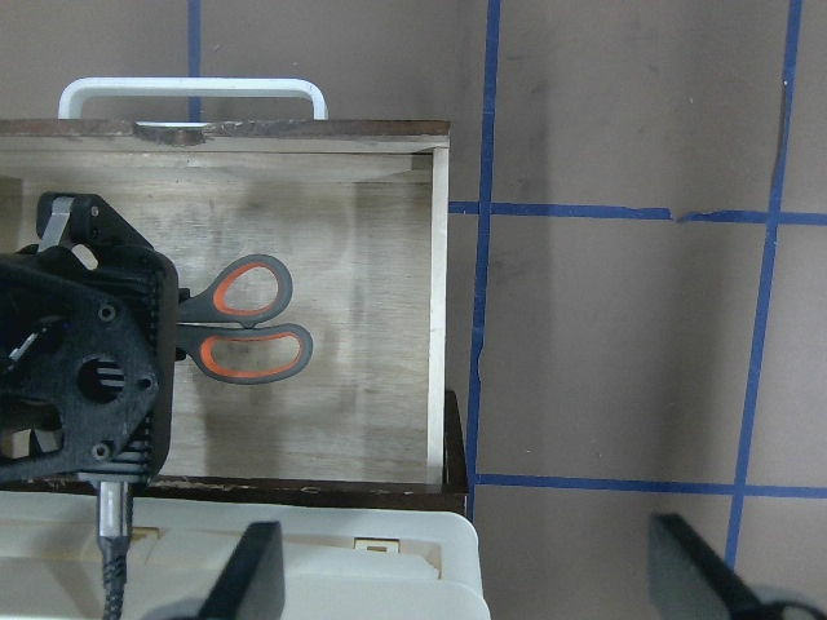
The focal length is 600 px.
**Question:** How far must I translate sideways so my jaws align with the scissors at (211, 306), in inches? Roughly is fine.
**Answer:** That's 6 in left.

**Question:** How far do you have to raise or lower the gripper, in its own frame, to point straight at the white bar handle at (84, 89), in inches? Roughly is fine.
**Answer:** Move the gripper 7 in up.

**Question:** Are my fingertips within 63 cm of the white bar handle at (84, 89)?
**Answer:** yes

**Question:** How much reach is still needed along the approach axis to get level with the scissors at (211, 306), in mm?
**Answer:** Something like 217 mm.

